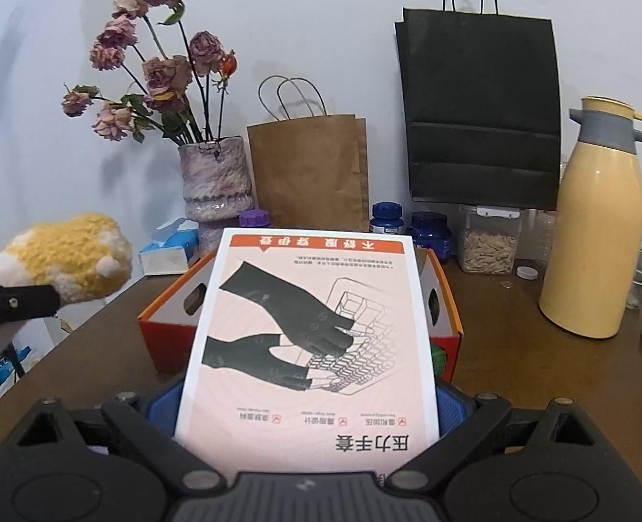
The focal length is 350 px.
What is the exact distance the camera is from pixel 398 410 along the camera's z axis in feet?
0.34

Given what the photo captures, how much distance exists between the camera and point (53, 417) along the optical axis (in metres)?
0.06

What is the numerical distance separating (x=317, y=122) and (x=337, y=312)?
505mm

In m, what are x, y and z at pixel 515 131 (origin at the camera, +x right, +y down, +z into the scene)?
(0.301, -0.206, 0.465)

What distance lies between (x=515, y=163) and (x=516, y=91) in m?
0.12

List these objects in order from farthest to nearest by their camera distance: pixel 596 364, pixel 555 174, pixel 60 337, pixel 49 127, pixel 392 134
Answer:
pixel 60 337
pixel 49 127
pixel 392 134
pixel 555 174
pixel 596 364

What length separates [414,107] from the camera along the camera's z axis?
0.49 meters

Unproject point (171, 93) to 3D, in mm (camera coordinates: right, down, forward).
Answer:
(-223, -261, 463)

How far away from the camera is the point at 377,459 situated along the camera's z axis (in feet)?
0.31

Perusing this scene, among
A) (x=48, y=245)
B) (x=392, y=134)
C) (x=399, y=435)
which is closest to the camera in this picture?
(x=399, y=435)

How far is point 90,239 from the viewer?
6.50 inches

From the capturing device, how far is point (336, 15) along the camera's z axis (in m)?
0.54

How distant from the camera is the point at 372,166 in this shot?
646 millimetres

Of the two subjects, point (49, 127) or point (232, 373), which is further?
point (49, 127)

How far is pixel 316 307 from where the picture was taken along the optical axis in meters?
0.13

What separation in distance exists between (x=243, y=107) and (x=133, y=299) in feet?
1.37

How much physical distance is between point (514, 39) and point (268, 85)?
45.2 centimetres

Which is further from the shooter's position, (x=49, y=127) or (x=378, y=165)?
(x=49, y=127)

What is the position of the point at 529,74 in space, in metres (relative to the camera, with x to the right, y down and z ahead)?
(0.322, -0.295, 0.421)

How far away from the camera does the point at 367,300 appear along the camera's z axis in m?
0.14

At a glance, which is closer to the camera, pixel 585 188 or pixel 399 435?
pixel 399 435

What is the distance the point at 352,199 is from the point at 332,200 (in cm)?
3.6

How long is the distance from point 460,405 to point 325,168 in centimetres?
53.6
